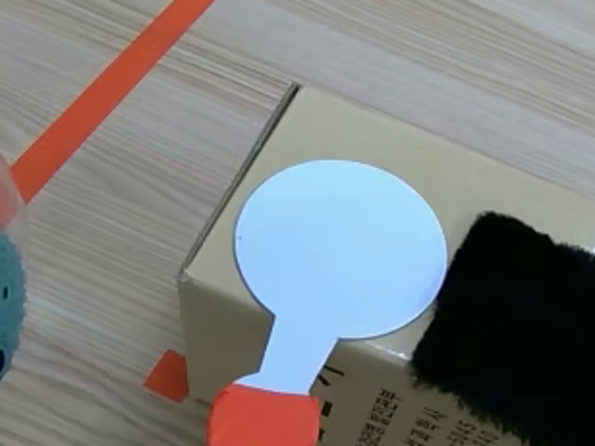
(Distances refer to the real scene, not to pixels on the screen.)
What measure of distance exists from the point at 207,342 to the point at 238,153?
0.530 feet

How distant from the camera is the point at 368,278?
0.826ft

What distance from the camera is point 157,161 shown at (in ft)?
1.356

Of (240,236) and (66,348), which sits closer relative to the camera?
(240,236)

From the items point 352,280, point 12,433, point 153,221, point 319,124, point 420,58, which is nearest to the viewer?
point 352,280

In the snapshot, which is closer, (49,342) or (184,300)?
(184,300)

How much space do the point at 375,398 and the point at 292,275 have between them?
0.052m

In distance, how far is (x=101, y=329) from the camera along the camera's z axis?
359 mm

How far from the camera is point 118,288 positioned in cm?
37.0

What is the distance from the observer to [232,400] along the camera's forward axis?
0.735 ft

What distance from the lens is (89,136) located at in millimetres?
420

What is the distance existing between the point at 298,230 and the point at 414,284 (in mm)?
44

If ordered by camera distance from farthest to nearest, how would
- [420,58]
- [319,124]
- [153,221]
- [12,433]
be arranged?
1. [420,58]
2. [153,221]
3. [12,433]
4. [319,124]

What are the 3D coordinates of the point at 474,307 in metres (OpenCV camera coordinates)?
(0.058, 0.028, 0.241)

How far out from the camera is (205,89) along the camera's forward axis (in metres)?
0.443

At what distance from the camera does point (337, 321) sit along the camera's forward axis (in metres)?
0.243

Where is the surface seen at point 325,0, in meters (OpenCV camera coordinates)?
(0.019, -0.144, 0.495)

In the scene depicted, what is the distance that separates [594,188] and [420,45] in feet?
0.470

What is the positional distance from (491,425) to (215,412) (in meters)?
0.087

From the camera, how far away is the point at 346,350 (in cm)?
24.1

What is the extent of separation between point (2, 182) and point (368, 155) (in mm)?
151

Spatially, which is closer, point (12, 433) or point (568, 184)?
point (12, 433)

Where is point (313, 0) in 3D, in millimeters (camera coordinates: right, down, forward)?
(11, -144, 494)
